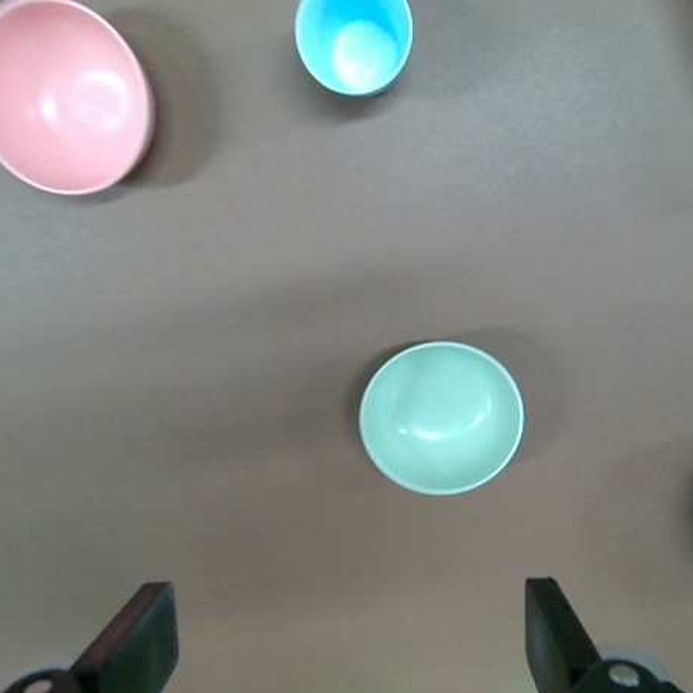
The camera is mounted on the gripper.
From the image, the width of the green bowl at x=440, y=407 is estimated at 0.138 meters.
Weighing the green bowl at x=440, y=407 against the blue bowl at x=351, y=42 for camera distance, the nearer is the blue bowl.
